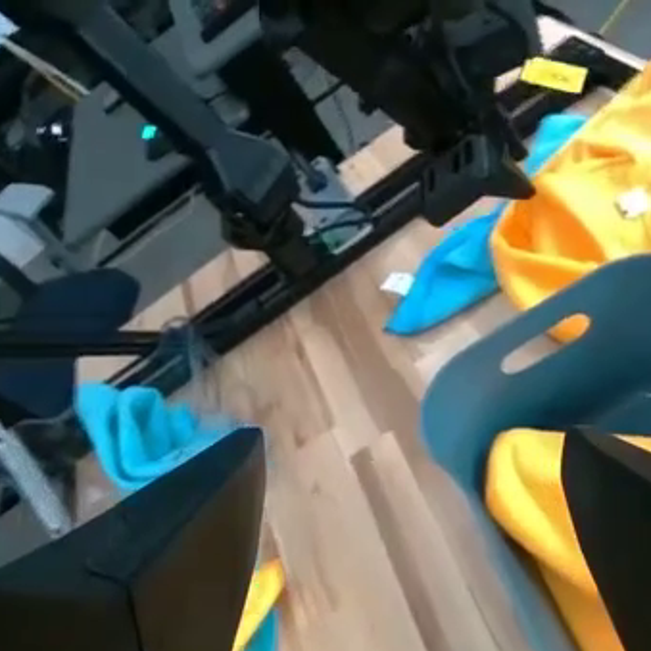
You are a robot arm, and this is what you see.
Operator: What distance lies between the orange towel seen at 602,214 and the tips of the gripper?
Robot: around 44.2 centimetres
